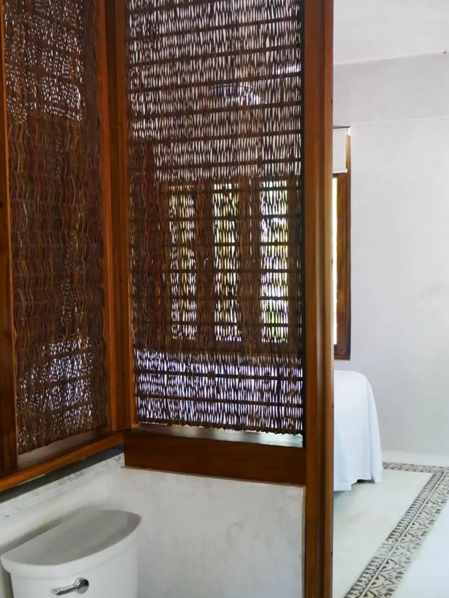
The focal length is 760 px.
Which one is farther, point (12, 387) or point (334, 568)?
point (334, 568)

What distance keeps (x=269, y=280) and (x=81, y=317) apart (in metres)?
0.54

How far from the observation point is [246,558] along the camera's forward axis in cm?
213

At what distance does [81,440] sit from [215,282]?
0.59m

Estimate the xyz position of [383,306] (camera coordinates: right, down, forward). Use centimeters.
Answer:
(111, 5, 530)

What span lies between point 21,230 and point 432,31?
11.1 ft

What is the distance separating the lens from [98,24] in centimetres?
221

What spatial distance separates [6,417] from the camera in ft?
6.10

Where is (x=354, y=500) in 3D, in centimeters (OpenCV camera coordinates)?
(75, 116, 429)

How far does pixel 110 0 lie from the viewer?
7.33 feet

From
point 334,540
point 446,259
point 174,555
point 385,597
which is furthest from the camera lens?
point 446,259

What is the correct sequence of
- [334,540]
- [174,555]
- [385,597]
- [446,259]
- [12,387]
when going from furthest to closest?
[446,259], [334,540], [385,597], [174,555], [12,387]

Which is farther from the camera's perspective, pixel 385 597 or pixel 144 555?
pixel 385 597

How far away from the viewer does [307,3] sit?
199 cm

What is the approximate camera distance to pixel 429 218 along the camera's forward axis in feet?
16.9

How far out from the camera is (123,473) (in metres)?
2.31

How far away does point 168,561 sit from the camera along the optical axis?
224cm

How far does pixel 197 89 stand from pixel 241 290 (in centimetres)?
57

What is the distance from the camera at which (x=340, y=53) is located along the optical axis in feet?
16.6

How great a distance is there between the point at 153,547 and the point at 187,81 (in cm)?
136

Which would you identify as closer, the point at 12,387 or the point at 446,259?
the point at 12,387

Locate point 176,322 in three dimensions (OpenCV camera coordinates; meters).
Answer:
(-0.14, 0.07, 2.24)

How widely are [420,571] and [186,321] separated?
1.82 metres
